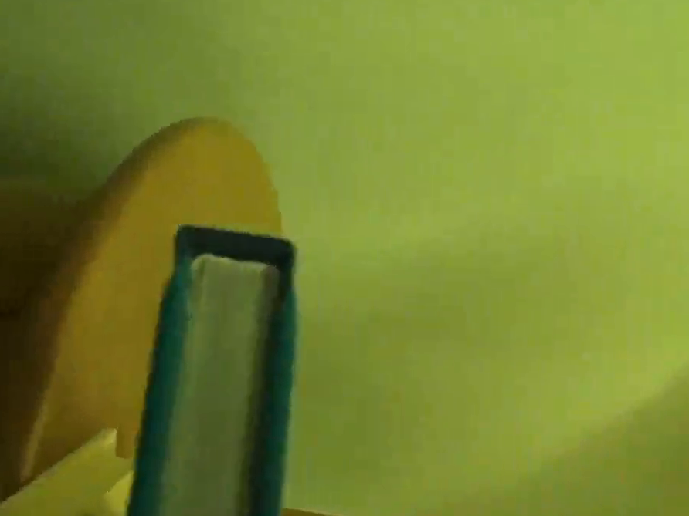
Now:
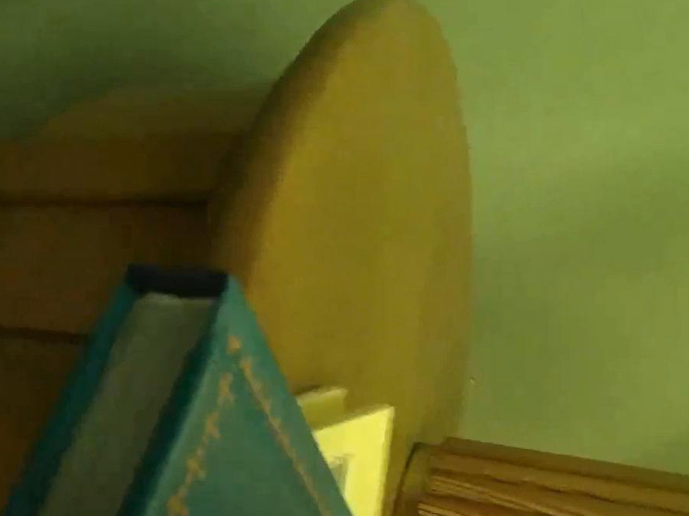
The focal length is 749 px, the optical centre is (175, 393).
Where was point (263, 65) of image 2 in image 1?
[106, 147]
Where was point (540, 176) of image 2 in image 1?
[355, 260]
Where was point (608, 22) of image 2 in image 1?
[414, 129]
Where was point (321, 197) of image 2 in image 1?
[118, 310]
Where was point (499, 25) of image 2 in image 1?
[318, 127]
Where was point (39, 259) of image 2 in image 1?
out of view
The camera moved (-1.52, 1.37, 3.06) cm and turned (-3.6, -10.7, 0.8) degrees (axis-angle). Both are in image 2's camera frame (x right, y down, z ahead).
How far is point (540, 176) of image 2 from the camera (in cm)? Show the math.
In image 1: (355, 260)
Lens distortion: too large to triangulate
Depth by eye ≈ 58.2 cm
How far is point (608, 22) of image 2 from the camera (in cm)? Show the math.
In image 1: (414, 129)
Lens distortion: too large to triangulate
Depth by eye ≈ 45.6 cm
